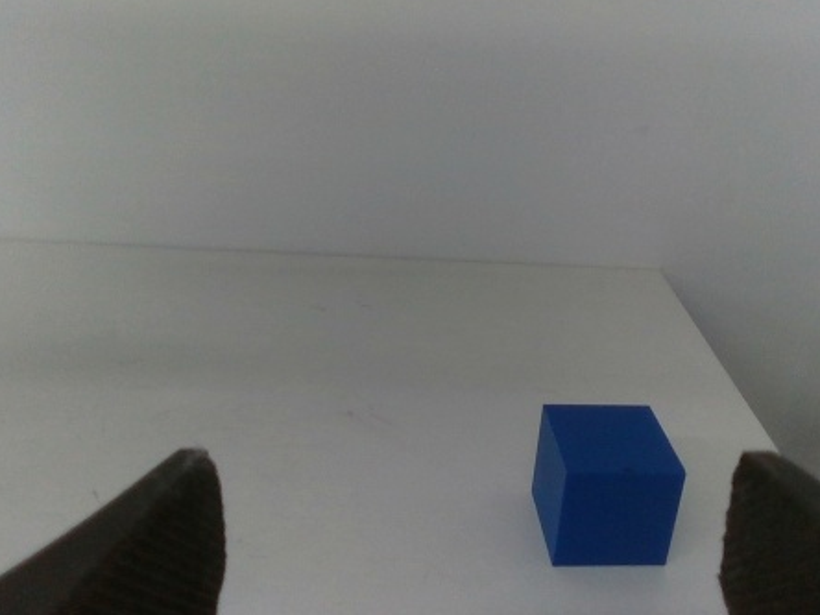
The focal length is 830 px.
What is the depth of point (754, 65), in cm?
59.7
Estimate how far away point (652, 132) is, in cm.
61.7
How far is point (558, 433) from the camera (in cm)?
35.6
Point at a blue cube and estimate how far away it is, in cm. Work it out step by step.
Pixel: (610, 475)
Endpoints: (608, 405), (608, 564)
Apparent span = 564 - 405 = 159 px
Actual span ≈ 6.7 cm
Distance = focal length * actual span / apparent span = 830 * 6.7 / 159 = 35.0 cm
